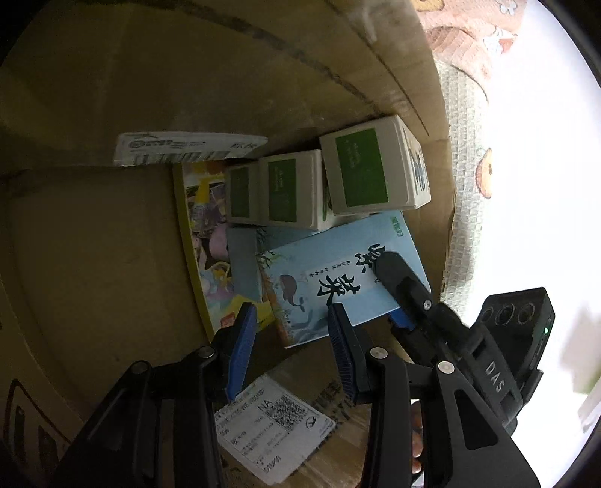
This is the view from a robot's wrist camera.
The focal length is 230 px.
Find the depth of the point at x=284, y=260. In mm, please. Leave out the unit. 162
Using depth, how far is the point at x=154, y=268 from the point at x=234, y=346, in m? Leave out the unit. 0.135
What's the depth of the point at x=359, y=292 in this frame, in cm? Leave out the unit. 14.9
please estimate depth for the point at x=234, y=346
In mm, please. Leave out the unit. 82
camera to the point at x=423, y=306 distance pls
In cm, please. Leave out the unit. 12.9
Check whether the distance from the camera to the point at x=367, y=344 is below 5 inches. yes
